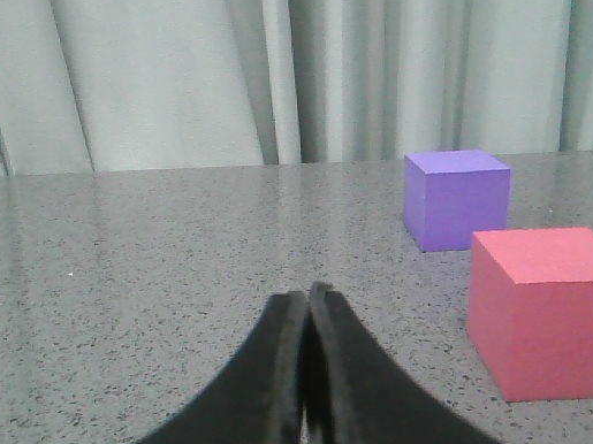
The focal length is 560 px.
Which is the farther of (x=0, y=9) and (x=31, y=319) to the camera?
(x=0, y=9)

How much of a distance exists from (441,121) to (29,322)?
19.49 inches

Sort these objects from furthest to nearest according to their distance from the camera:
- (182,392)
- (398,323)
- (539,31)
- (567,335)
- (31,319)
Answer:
(539,31) → (31,319) → (398,323) → (182,392) → (567,335)

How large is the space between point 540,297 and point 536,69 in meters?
0.48

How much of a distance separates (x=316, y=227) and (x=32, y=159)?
368 mm

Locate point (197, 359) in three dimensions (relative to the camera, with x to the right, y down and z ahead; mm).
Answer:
(-51, 70, 295)

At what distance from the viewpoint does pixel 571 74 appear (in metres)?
0.66

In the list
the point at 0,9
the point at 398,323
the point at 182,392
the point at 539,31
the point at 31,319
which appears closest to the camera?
the point at 182,392

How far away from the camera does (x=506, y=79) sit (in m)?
0.64

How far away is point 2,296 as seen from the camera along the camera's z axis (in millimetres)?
372

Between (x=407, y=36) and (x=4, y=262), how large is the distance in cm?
46.0

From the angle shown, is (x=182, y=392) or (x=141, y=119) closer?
(x=182, y=392)

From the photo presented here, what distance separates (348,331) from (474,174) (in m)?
0.32

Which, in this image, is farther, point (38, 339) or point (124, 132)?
point (124, 132)

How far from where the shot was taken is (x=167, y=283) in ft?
1.24

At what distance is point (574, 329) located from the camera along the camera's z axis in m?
0.24

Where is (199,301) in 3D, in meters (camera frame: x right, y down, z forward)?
(-0.060, 0.049, 0.352)

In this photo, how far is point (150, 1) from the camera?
59.0 centimetres

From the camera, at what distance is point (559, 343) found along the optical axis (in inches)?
9.56

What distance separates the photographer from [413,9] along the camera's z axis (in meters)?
0.61

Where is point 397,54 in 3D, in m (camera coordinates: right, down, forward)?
(0.116, -0.191, 0.638)

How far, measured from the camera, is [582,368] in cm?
24.7

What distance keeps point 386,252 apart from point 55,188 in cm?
37.9
